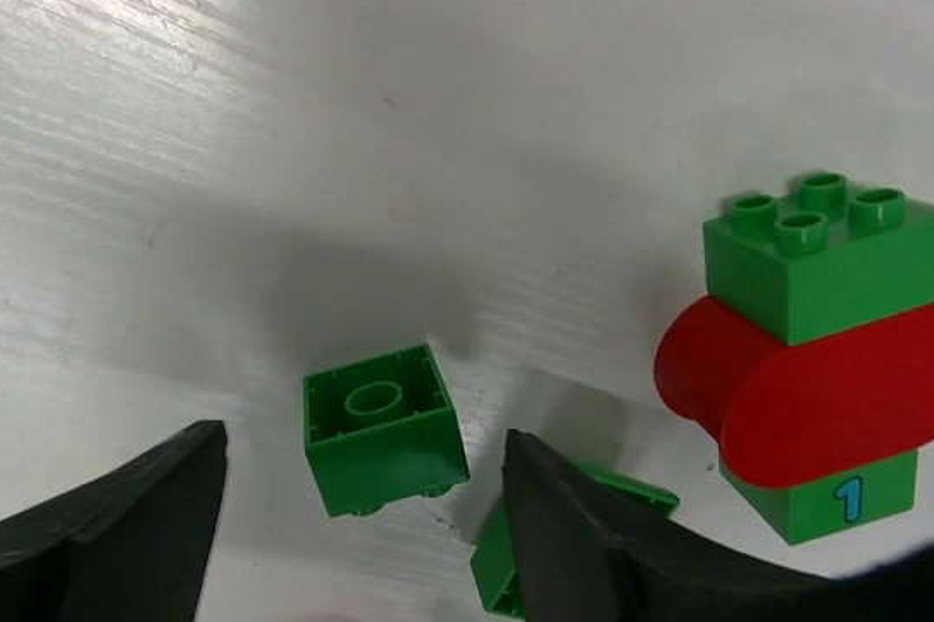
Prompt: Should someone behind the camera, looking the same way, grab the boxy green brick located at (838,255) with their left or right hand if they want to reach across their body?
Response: left

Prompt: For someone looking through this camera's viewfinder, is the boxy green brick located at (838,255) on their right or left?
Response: right

